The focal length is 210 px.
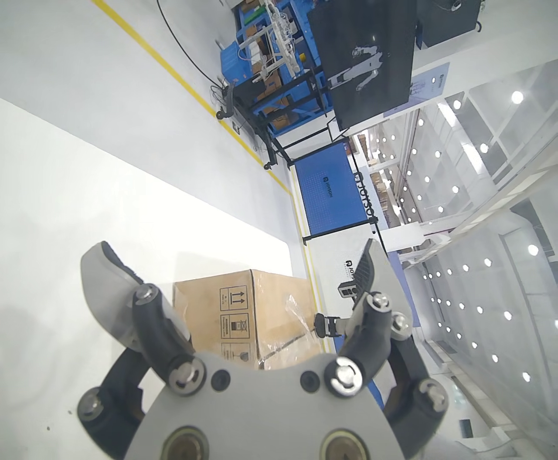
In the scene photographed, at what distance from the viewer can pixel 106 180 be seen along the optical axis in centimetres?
30.7

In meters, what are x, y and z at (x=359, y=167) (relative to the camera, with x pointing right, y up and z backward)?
(1.615, 1.142, -3.576)

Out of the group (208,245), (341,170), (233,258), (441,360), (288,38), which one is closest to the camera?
(208,245)

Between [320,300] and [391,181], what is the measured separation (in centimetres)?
443.1

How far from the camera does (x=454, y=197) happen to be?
4.379m

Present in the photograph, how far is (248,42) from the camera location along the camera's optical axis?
2512 millimetres

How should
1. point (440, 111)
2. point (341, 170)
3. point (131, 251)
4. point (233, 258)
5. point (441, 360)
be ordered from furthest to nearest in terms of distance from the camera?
point (441, 360), point (440, 111), point (341, 170), point (233, 258), point (131, 251)

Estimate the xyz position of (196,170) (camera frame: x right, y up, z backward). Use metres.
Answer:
(-0.508, 0.459, -1.503)

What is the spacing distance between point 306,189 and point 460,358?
5911 millimetres

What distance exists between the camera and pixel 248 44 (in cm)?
254.6

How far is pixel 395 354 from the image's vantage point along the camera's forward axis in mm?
74

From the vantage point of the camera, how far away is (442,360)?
16.366 feet

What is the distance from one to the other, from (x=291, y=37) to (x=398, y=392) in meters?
2.917

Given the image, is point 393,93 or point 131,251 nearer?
point 131,251

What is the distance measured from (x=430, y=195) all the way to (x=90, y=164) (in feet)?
21.587

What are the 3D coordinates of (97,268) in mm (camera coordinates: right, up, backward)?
(-67, -14, -81)

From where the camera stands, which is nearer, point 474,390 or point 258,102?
point 258,102

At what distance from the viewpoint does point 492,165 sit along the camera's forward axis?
3384 millimetres

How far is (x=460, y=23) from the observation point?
203.2 cm

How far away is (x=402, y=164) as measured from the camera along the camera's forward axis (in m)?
5.399

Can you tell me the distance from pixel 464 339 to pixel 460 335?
5.51 inches

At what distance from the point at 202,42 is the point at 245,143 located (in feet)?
3.723

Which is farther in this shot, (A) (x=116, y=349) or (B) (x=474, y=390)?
(B) (x=474, y=390)
